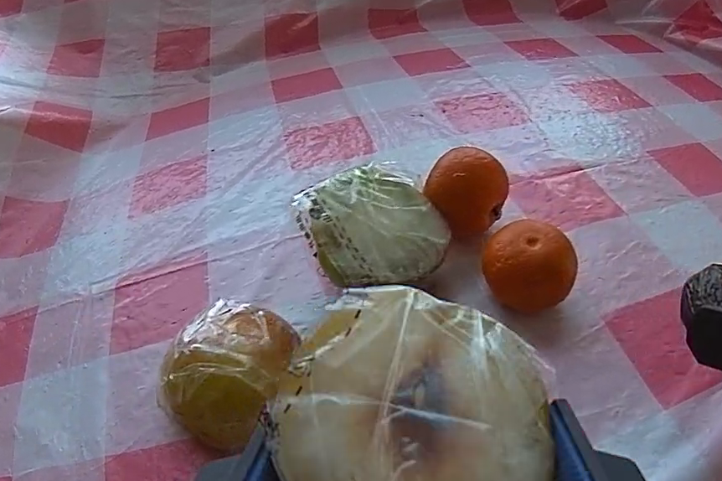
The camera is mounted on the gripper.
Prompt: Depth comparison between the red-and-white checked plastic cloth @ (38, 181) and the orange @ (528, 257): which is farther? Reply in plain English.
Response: Between the red-and-white checked plastic cloth @ (38, 181) and the orange @ (528, 257), the greater distance from the camera belongs to the red-and-white checked plastic cloth.

